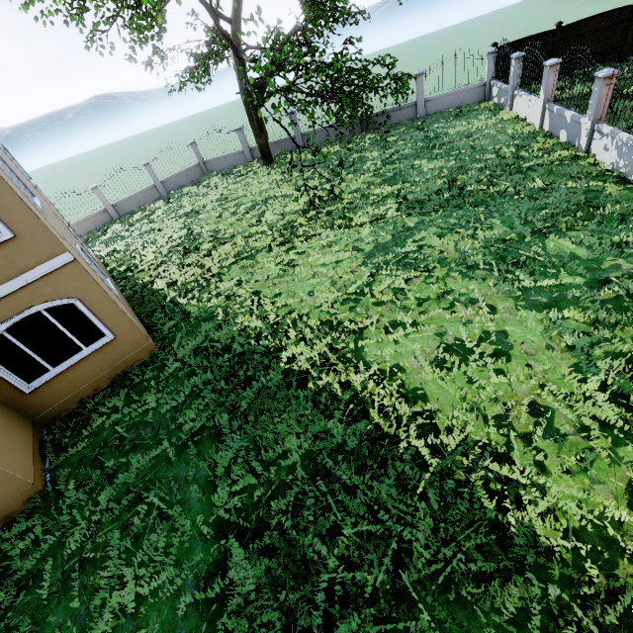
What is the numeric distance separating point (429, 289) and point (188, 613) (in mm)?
7691

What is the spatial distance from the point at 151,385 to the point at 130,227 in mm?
13672

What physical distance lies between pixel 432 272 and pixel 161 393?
7589 mm

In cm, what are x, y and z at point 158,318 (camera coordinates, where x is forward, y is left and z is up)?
(1051, 524, -8)

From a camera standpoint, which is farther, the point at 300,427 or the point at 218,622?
the point at 300,427

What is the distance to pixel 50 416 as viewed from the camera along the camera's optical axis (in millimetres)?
8070

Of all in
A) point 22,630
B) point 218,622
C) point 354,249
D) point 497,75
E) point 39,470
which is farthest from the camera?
point 497,75

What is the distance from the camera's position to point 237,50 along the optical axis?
1173 centimetres

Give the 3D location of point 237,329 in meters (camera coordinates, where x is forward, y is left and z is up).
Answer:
(8.92, 2.22, -0.38)

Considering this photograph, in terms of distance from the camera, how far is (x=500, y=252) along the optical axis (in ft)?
26.9

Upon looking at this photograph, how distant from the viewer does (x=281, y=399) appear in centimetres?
658

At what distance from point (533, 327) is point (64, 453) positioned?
10.4 m

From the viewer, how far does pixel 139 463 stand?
6543mm

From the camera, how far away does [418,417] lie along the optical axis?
561cm

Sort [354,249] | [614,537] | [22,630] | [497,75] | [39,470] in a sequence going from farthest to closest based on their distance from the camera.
[497,75] > [354,249] > [39,470] > [22,630] > [614,537]

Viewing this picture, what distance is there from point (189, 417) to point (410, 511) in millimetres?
4922

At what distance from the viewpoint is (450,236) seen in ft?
30.9

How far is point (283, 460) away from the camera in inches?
229

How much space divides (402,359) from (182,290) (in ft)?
27.6

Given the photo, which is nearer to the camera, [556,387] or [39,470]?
[556,387]

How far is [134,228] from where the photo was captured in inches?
723

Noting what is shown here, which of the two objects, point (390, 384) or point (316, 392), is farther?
point (316, 392)

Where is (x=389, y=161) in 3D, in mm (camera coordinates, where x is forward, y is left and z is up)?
(15328, -3521, 7496)
